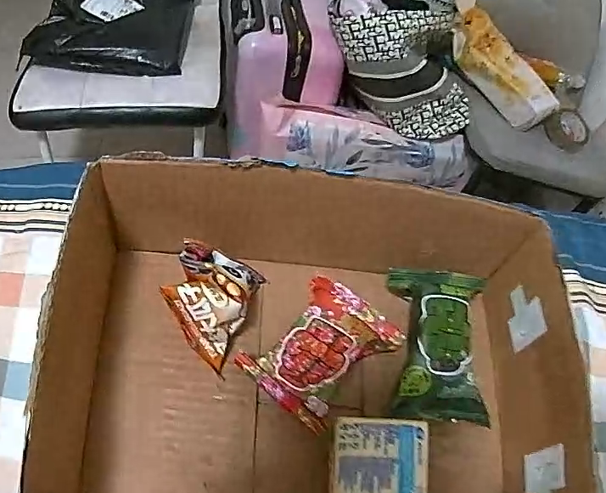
- Work out how far the surface at (112, 346) is from the surface at (562, 51).
(1) 132.7 cm (2) 205.7 cm
- 1
- What's the depth to the surface at (238, 328)?
(1) 76.4 cm (2) 38.8 cm
- 2
- whats closer to the camera the surface at (72, 223) or the surface at (562, 51)
(1) the surface at (72, 223) (2) the surface at (562, 51)
- 1
- Now find how far the surface at (255, 340) is from the surface at (72, 223).
(1) 16.3 cm (2) 7.4 cm (3) 35.5 cm
- 1
- Where along the depth axis is the surface at (112, 346), counting from the camera?
(1) 36.0 cm (2) 73.2 cm (3) 17.7 cm
- 1
